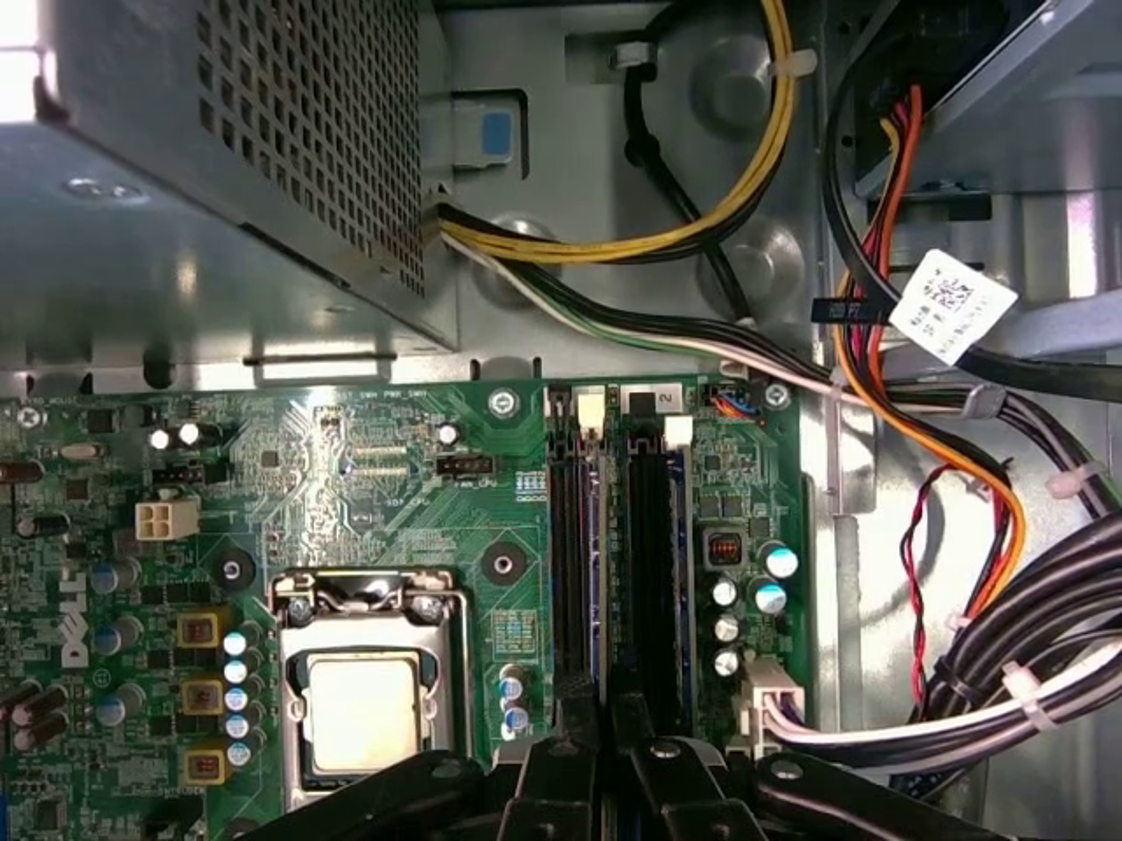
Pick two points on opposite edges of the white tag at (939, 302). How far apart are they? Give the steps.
Real span ≈ 1.4 cm
Endpoints: (907, 282), (987, 332)
Span in pixels = √((987 − 907)² + (332 − 282)²) = 94 px
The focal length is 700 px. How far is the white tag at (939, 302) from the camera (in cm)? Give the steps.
Distance from the camera = focal length × real span ÷ span in pixels = 700 × 1.4 ÷ 94 = 10.4 cm
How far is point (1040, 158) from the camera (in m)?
0.162
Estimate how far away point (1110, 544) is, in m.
0.121
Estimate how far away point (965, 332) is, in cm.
10.6
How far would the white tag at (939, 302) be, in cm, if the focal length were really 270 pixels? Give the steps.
Distance from the camera = focal length × real span ÷ span in pixels = 270 × 1.4 ÷ 94 = 4.0 cm
